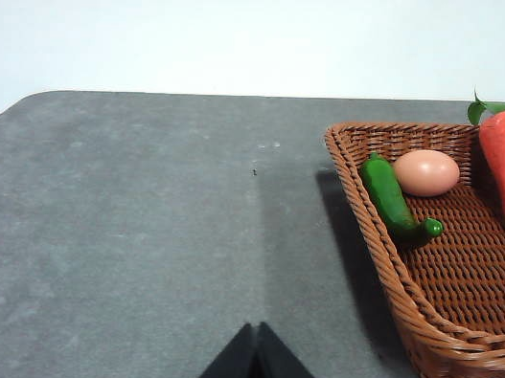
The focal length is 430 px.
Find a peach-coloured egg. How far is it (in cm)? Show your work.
Pixel: (425, 172)
Edges: (425, 149), (425, 196)
Span in the image = 196 - 149 = 47 px
Actual span ~ 4.4 cm
Depth = focal length * actual span / span in the image = 430 * 4.4 / 47 = 40.3 cm
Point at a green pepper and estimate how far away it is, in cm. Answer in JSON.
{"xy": [391, 195], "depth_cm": 35.3}
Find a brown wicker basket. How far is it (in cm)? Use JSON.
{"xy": [461, 316], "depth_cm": 28.4}
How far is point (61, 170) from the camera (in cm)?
46.4
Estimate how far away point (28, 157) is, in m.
0.49
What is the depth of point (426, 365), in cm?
23.5
